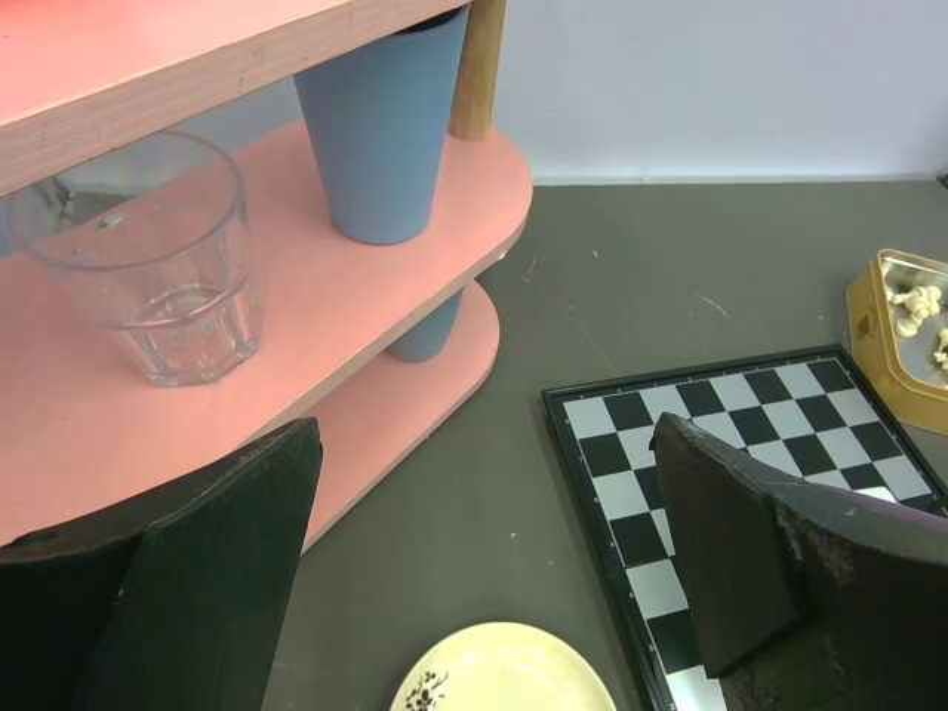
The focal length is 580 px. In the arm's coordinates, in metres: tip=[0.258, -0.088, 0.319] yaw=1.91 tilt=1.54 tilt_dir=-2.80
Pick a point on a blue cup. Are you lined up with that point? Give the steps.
Blue cup: pixel (388, 119)
Spot straight below the gripper: (438, 658)
Error right in the image ≈ -0.044 m
Error up in the image ≈ 0.175 m
Image right, in the arm's axes = (cos(yaw), sin(yaw)) = (cos(1.91), sin(1.91)) = (-0.333, 0.943)
Image up, in the arm's axes = (-sin(yaw), cos(yaw)) = (-0.943, -0.333)
Move = error right × image right + error up × image up = -0.044 × (-0.333, 0.943) + 0.175 × (-0.943, -0.333) = (-0.150, -0.100) m
New position = tip + move = (0.258, -0.088) + (-0.150, -0.100) = (0.108, -0.188) m
Distance to move = √((-0.150)² + (-0.100)²) = 0.180 m
Lined up (within 0.02 m)? 0.180 ≥ 0.02, so no
